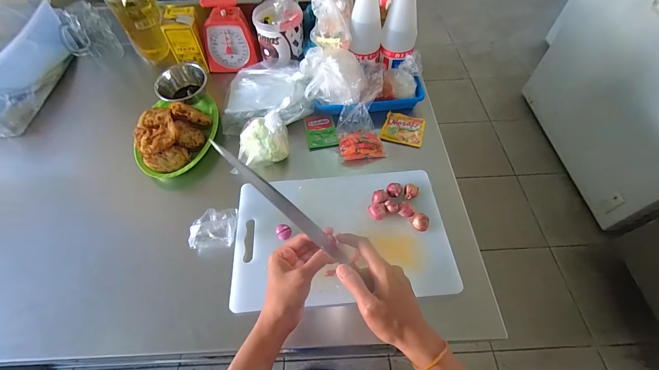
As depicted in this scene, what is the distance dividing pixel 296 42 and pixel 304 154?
28.2 cm

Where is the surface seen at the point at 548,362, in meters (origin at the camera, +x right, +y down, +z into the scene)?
(0.797, 0.649, 1.084)

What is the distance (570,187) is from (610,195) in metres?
0.204

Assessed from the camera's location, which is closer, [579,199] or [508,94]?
[579,199]

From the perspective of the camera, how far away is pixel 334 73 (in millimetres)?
588

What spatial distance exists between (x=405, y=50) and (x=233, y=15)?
42.2cm

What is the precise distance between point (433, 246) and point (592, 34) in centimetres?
172.6

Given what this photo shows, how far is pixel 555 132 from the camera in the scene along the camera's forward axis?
5.424 ft

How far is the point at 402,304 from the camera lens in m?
0.316

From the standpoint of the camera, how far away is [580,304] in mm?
1205

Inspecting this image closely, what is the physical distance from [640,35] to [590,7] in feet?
1.180

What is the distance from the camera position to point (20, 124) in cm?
66.3

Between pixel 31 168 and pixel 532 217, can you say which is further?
pixel 532 217

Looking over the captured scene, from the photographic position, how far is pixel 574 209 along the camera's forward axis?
145.7cm

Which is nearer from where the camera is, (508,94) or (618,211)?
(618,211)

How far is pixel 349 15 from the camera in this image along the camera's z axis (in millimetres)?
607

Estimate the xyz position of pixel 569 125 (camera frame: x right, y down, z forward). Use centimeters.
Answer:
(125.4, -31.2, 155.5)

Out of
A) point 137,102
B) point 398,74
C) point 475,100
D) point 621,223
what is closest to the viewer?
point 398,74

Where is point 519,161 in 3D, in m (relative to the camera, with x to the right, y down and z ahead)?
(1.071, -0.132, 1.674)

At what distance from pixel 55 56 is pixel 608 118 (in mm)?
2067

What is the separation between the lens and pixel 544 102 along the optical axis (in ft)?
5.739

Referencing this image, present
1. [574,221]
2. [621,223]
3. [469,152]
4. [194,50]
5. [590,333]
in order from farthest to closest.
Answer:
1. [469,152]
2. [574,221]
3. [621,223]
4. [590,333]
5. [194,50]

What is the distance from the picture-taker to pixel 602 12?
1.413m
